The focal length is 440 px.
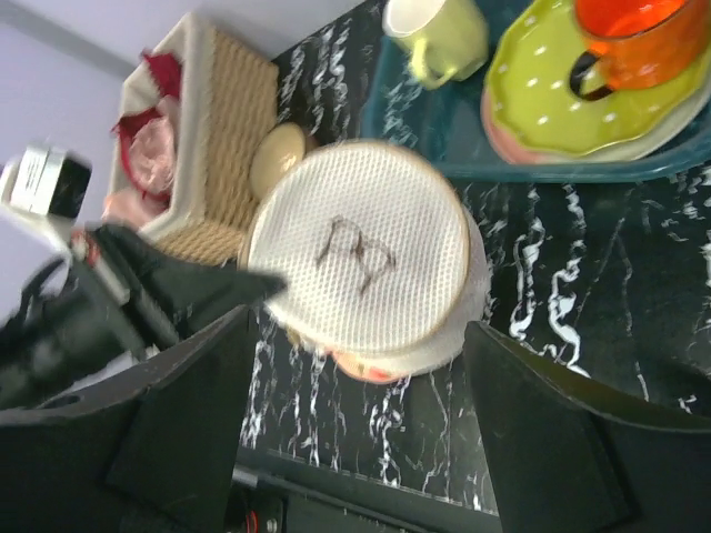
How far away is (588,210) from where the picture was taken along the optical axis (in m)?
0.41

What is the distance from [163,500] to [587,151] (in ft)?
1.40

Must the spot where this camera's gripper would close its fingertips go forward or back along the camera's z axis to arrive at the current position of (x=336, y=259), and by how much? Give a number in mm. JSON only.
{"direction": "forward", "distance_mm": 168}

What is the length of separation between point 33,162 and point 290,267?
0.17 metres

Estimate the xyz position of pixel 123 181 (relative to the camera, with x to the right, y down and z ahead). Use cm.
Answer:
(-42.5, -16.2, 77.7)

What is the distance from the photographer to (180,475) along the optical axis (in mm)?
88

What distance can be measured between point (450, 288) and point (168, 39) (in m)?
0.70

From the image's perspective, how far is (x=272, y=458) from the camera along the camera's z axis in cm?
63.3

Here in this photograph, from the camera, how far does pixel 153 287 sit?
278 millimetres

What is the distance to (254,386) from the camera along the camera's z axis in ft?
2.25

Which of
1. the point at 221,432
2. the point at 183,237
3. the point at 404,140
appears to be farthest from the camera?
the point at 183,237

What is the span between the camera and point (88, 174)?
0.960 feet

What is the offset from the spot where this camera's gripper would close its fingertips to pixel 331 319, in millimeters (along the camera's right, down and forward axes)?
(-18, 15, 160)

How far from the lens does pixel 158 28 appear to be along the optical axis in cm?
75.8

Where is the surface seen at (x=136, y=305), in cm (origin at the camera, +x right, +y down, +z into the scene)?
(-13.9, 2.1, 26.8)

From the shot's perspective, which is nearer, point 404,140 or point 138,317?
point 138,317

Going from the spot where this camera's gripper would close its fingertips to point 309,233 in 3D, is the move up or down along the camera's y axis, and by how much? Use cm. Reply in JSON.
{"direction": "up", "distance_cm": 4.7}

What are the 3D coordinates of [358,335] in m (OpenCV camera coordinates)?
(-0.001, 0.046, 0.309)

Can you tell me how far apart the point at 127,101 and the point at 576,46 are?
2.536 feet

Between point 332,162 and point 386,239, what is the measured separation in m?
0.07

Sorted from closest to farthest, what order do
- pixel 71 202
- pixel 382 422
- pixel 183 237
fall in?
1. pixel 71 202
2. pixel 382 422
3. pixel 183 237

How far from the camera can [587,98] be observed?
1.198 ft

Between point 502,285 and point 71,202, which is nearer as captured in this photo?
point 71,202

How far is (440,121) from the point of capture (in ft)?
1.78

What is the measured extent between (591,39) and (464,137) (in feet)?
0.64

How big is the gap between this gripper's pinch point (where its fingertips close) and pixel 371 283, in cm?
16.8

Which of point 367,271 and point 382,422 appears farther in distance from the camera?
point 382,422
